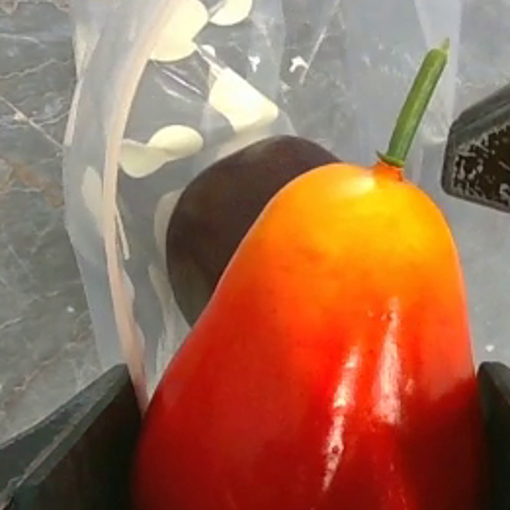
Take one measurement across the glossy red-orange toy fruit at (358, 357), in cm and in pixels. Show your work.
Actual size: about 4.8 cm
Edges: (174, 357), (471, 357)
Size in the image = 471 - 174 = 297 px
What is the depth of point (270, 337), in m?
0.111
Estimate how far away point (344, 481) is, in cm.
10.7
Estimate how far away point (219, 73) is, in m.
0.341
